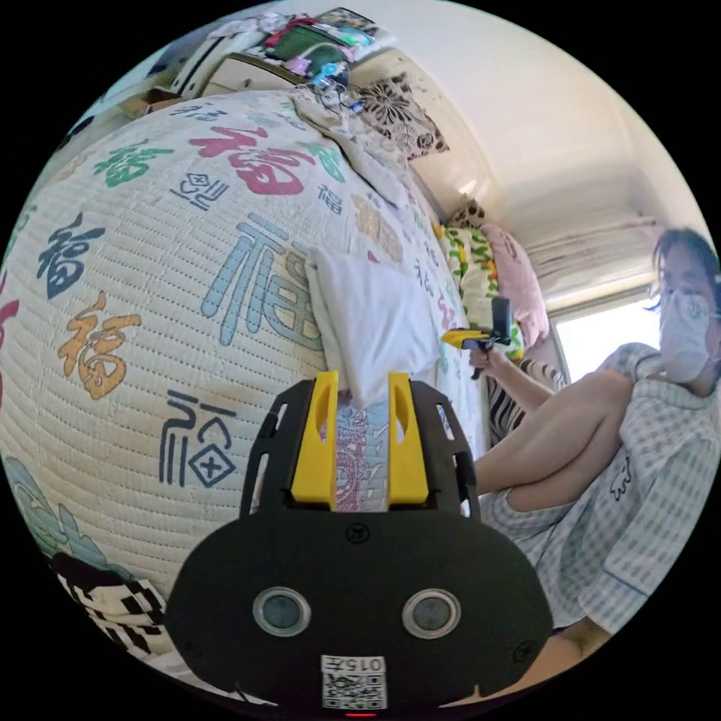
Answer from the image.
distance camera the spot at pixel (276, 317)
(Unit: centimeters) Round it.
It's 19cm away.

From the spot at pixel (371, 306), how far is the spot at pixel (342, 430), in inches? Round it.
About 6in apart.

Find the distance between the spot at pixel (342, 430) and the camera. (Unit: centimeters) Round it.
The camera is 23cm from the spot at pixel (342, 430).

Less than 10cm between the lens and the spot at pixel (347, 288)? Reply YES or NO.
NO

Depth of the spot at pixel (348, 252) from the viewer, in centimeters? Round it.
Around 31cm.

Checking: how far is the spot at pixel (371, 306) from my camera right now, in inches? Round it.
10in, roughly.

